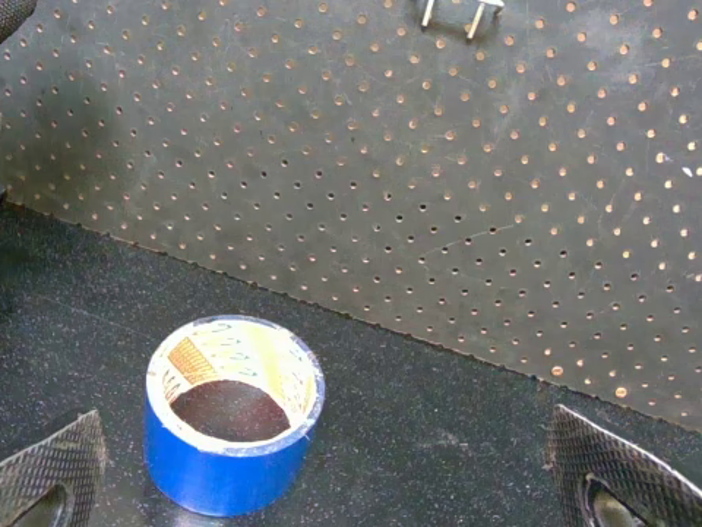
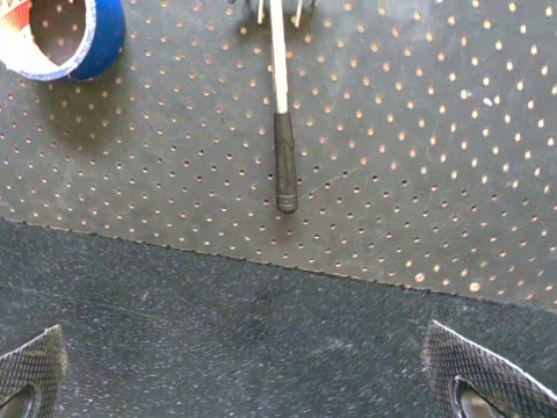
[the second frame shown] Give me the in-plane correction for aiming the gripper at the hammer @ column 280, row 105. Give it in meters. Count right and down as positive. (0.024, -0.004)
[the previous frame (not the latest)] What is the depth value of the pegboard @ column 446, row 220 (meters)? 0.336
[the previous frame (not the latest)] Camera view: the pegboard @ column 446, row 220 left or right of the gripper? right
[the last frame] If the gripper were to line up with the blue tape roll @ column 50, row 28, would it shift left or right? left
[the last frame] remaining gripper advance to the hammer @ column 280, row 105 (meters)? 0.241
